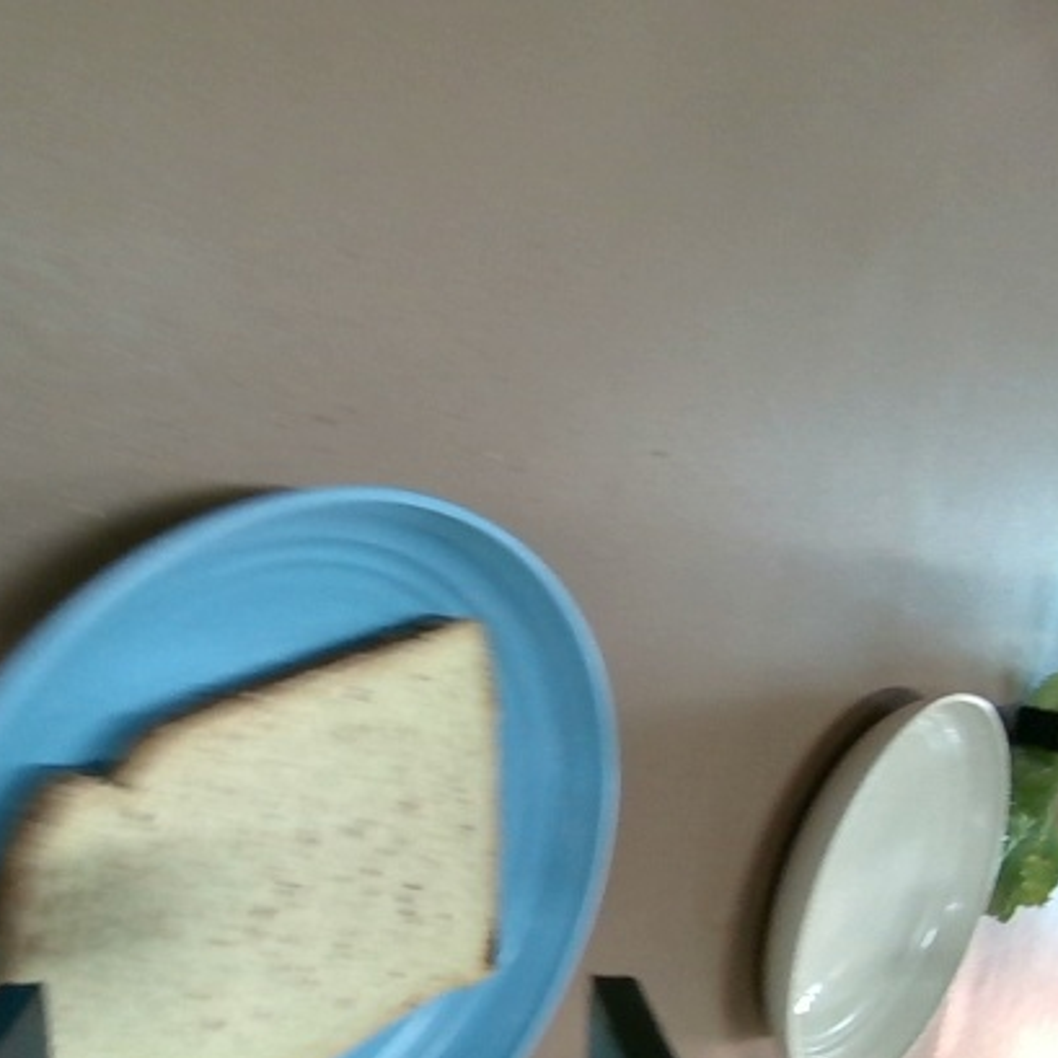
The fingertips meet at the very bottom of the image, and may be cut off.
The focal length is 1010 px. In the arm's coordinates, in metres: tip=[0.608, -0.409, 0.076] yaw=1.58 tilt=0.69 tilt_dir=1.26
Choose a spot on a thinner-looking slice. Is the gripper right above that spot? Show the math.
Thinner-looking slice: at (231, 906)
Going straight down, the gripper lands at: (147, 856)
Offset right in the image ≈ 0.018 m
Offset up in the image ≈ -0.019 m
Image right, in the arm's axes = (cos(yaw), sin(yaw)) = (cos(1.58), sin(1.58)) = (-0.009, 1.000)
Image up, in the arm's axes = (-sin(yaw), cos(yaw)) = (-1.000, -0.009)
Move = offset right × image right + offset up × image up = 0.018 × (-0.009, 1.000) + (-0.019) × (-1.000, -0.009) = (0.019, 0.018) m
Target = tip + move = (0.608, -0.409) + (0.019, 0.018) = (0.627, -0.391) m
Distance to move = √(0.019² + 0.018²) = 0.026 m
Lined up (within 0.02 m)? 0.026 ≥ 0.02, so no
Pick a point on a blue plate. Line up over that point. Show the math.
Blue plate: at (265, 583)
Going straight down, the gripper lands at: (147, 856)
Offset right in the image ≈ 0.037 m
Offset up in the image ≈ 0.052 m
Image right, in the arm's axes = (cos(yaw), sin(yaw)) = (cos(1.58), sin(1.58)) = (-0.009, 1.000)
Image up, in the arm's axes = (-sin(yaw), cos(yaw)) = (-1.000, -0.009)
Move = offset right × image right + offset up × image up = 0.037 × (-0.009, 1.000) + 0.052 × (-1.000, -0.009) = (-0.052, 0.037) m
Target = tip + move = (0.608, -0.409) + (-0.052, 0.037) = (0.556, -0.372) m
Distance to move = √((-0.052)² + 0.037²) = 0.064 m
Lined up before moving (within 0.02 m)? 0.064 ≥ 0.02, so no
